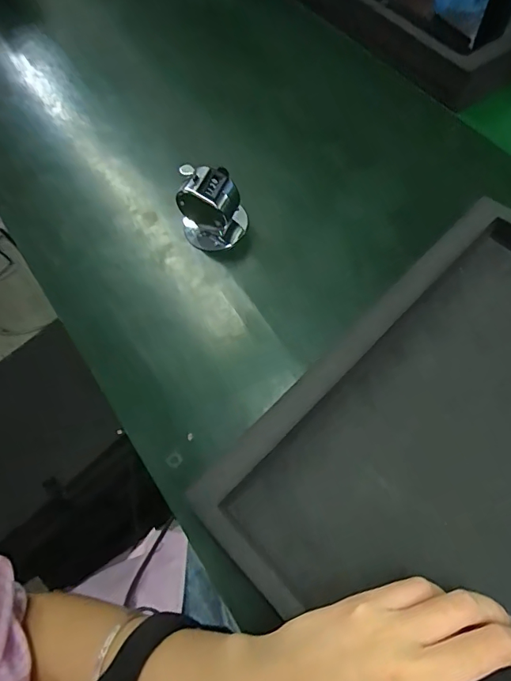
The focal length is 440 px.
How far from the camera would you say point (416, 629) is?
19.7 cm

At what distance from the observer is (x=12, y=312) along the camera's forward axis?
4.374ft

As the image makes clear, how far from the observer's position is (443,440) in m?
0.271

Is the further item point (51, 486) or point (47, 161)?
point (51, 486)

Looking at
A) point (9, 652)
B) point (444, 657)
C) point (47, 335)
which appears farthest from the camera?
point (47, 335)

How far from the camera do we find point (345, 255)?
35.4 centimetres

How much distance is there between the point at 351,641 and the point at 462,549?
0.292 feet

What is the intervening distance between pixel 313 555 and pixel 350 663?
69 mm

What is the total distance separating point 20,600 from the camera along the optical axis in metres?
0.322

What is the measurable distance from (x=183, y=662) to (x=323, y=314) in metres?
0.227

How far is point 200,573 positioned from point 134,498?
394 millimetres

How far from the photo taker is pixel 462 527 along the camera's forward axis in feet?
0.818

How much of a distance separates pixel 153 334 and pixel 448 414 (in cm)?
22.5

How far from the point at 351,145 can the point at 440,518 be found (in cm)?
31.7

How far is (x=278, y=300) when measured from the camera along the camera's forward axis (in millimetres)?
351

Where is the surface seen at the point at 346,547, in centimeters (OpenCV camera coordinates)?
(5.5, 12.1, 25.8)

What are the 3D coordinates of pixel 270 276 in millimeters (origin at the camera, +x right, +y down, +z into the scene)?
(15, -53, 361)

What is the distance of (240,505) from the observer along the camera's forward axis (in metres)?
0.276

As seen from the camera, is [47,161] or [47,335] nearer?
[47,161]

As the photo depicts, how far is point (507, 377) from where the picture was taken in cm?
28.0

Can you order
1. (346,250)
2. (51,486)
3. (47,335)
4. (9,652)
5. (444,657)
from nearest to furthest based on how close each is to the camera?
1. (444,657)
2. (9,652)
3. (346,250)
4. (51,486)
5. (47,335)

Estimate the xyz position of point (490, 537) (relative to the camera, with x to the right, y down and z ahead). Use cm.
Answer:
(13.7, 11.4, 24.5)
